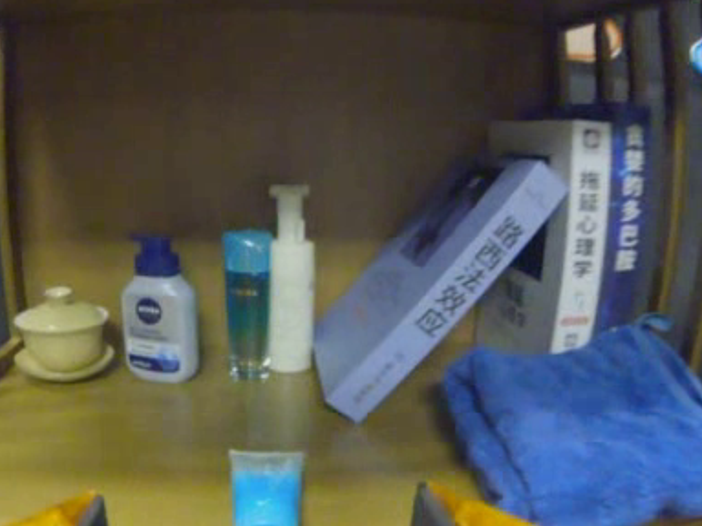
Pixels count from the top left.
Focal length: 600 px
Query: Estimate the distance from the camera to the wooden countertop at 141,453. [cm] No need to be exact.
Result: 36 cm
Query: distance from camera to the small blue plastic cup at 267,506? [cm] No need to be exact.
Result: 27 cm
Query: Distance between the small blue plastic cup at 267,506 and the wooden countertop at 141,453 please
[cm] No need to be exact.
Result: 14 cm
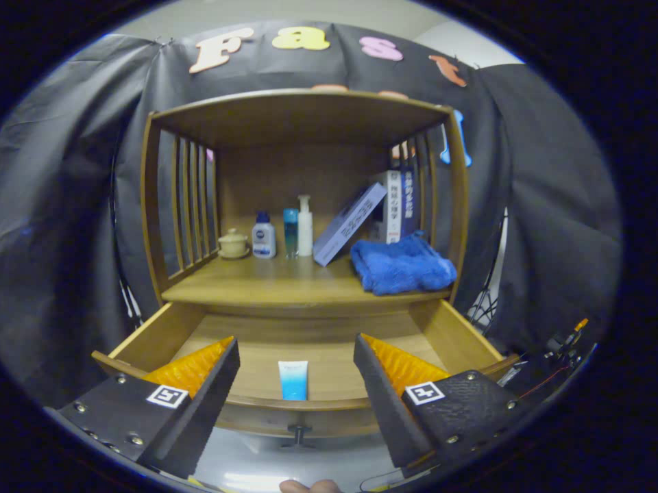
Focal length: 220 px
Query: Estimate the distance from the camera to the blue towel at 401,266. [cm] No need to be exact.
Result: 35 cm
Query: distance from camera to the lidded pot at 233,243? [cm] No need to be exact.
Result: 55 cm
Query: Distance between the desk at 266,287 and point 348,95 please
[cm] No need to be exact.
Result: 41 cm
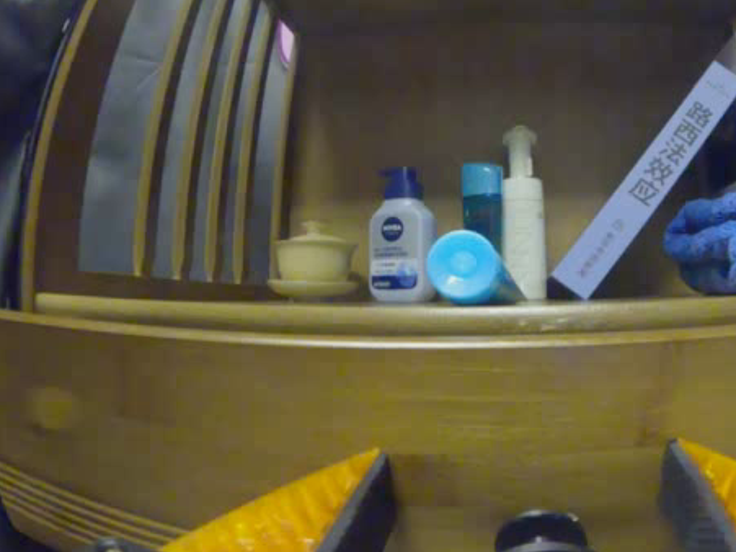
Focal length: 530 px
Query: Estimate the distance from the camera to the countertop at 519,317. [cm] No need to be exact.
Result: 19 cm
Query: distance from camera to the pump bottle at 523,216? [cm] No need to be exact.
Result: 47 cm
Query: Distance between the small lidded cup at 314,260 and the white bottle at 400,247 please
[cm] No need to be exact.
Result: 8 cm
